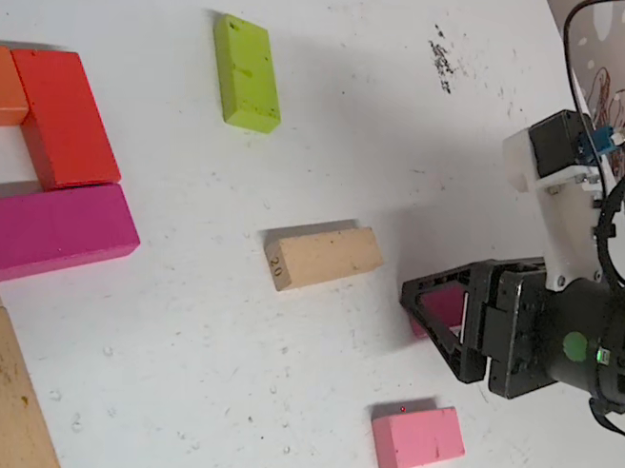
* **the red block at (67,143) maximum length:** 60 mm
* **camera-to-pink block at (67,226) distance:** 269 mm
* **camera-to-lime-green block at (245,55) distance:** 375 mm
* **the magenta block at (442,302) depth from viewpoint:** 407 mm
